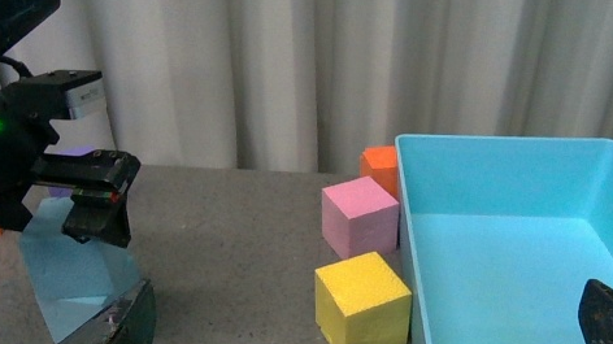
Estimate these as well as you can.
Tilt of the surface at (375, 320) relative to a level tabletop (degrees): 89
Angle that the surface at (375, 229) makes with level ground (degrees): 88
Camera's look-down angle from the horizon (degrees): 30
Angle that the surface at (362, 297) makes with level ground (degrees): 3
